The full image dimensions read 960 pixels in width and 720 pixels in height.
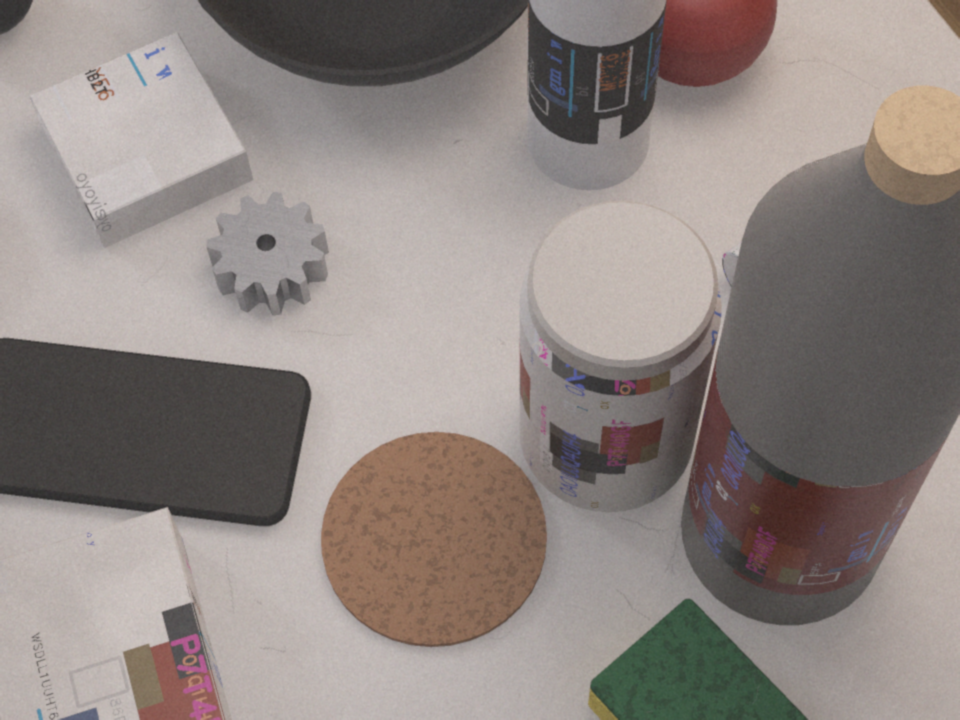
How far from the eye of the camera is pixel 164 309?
83.2 cm

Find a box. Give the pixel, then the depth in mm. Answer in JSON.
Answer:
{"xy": [142, 139], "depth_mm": 842}

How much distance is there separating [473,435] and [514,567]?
67 millimetres

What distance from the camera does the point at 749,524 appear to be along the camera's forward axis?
677 millimetres

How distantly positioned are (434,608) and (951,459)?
24.0 centimetres

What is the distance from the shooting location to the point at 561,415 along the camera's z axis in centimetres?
70.3

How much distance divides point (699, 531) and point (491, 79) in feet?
0.900

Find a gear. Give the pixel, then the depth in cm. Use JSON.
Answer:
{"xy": [268, 253], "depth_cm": 82.1}

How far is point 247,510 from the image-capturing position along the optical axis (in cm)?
77.7

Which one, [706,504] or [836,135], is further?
[836,135]

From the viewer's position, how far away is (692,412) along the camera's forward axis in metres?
0.718

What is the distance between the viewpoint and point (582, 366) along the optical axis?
0.662 meters

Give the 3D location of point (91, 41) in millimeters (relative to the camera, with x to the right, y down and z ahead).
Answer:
(-197, -162, 902)

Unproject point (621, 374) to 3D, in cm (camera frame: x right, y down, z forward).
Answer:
(5.3, 0.5, 66.0)

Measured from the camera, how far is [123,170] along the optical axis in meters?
0.835

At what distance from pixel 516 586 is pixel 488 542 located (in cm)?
2.3

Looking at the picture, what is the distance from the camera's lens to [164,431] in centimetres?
79.5

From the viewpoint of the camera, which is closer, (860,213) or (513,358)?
(860,213)
